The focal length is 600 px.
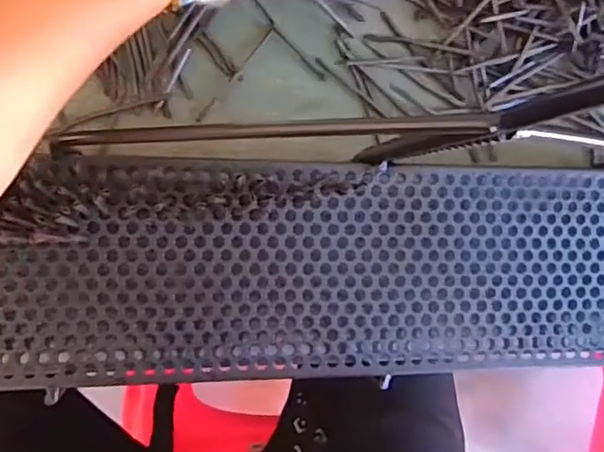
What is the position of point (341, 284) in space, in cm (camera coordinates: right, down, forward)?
(2.6, 3.9, 40.2)

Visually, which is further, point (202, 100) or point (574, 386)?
point (574, 386)

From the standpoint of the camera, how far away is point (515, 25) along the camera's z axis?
48.6 cm

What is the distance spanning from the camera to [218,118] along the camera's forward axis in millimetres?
460

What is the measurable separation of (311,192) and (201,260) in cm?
8.4

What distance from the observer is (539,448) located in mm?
1215

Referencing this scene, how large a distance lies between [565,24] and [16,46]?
0.420 metres

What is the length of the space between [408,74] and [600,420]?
3.173 ft

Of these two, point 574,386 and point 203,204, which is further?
point 574,386

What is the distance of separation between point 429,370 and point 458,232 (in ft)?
0.320

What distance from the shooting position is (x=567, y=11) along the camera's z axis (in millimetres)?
486

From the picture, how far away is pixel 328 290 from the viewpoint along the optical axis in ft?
1.312

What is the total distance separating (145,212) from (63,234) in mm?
51

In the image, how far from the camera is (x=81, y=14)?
28.2 cm

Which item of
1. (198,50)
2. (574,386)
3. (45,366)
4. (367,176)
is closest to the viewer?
(45,366)

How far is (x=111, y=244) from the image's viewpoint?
371 millimetres

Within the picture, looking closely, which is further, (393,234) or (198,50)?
(198,50)

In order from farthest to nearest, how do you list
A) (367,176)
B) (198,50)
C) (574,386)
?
(574,386) > (198,50) > (367,176)

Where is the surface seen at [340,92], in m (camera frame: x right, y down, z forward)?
(0.030, -0.105, 0.467)

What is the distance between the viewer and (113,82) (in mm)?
440

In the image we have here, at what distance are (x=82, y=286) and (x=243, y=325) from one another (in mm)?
103

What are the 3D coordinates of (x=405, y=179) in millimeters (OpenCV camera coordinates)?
(71, -32, 409)

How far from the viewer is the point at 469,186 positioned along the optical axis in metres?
0.420
